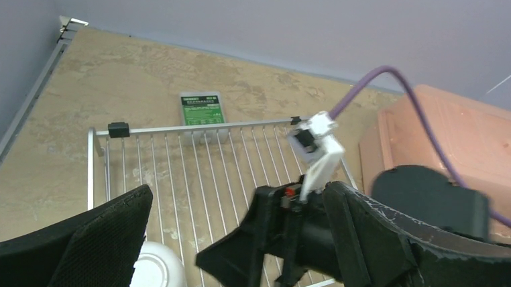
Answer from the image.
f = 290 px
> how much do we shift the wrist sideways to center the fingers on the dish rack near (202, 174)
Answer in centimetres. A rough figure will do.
left by 10 centimetres
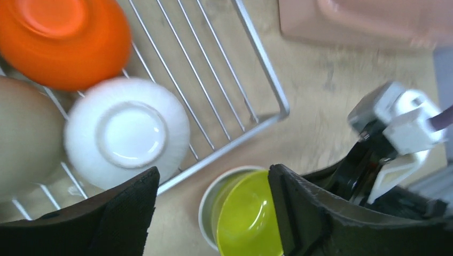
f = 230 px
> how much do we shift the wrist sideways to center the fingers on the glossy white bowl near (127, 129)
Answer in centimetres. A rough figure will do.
left by 7 centimetres
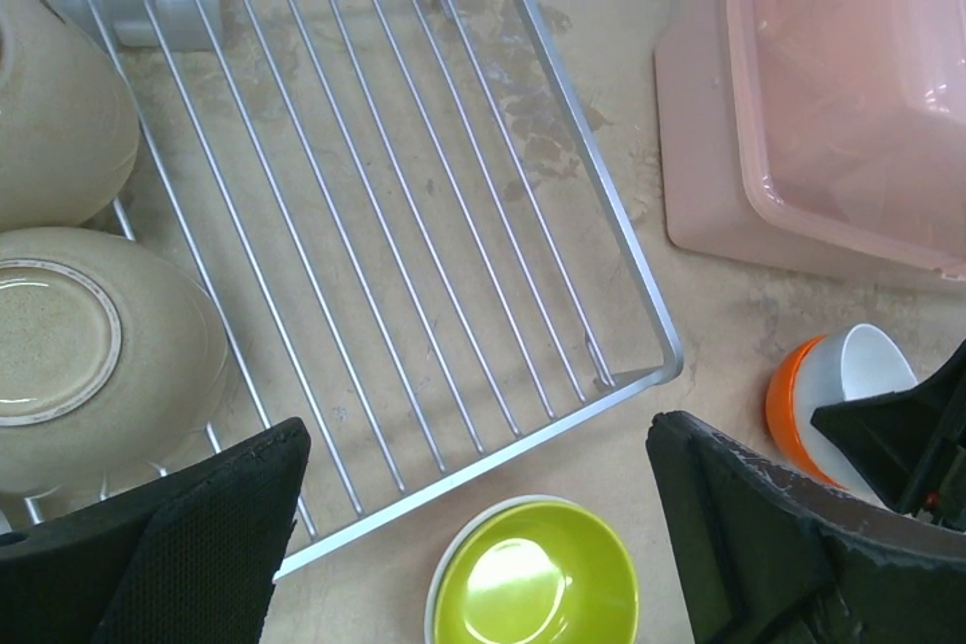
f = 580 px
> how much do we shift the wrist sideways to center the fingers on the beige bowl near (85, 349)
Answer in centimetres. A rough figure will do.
left by 15 centimetres
